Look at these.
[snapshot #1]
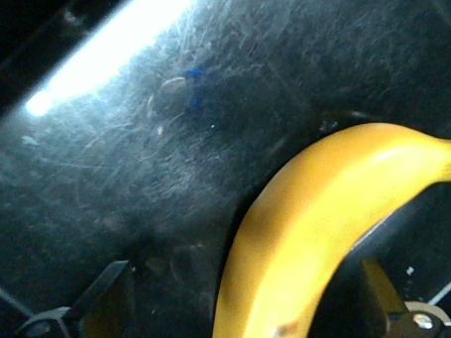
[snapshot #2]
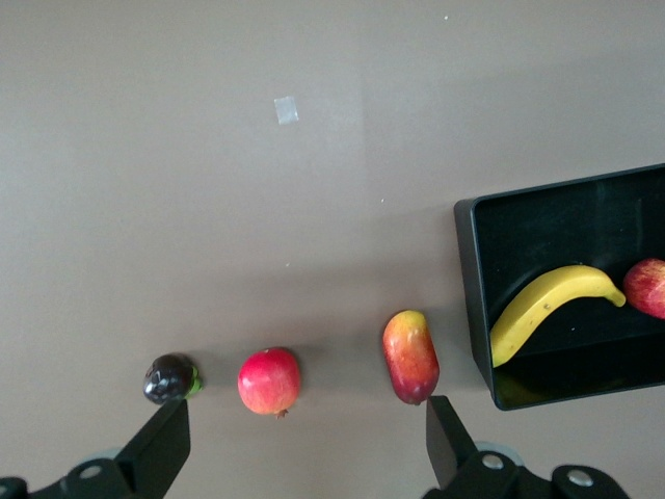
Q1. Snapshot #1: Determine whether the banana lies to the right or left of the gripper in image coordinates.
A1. right

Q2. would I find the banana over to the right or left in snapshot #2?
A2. right

